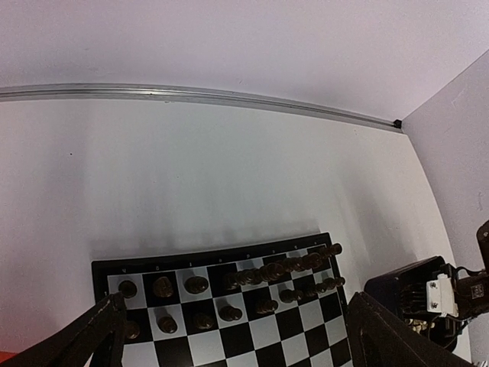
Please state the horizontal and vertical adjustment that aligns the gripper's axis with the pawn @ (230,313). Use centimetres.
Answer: The in-plane displacement from the gripper axis to the pawn @ (230,313) amounts to 0.6 centimetres to the left and 11.7 centimetres down.
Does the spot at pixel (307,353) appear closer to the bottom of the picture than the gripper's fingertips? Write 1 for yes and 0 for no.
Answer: 1.
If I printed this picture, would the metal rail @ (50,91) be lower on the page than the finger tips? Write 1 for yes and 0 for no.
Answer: 0.
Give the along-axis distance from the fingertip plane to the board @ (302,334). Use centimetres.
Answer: Still 8.9 centimetres.
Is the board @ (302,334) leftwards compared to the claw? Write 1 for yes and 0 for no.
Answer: 0
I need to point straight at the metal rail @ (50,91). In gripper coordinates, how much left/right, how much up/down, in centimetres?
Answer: It's 26.2 centimetres to the left and 7.7 centimetres up.
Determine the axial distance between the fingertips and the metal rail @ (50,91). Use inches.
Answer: Roughly 9.7 inches ahead of the tips.
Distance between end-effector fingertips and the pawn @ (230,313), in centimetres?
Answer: That's about 14.3 centimetres.
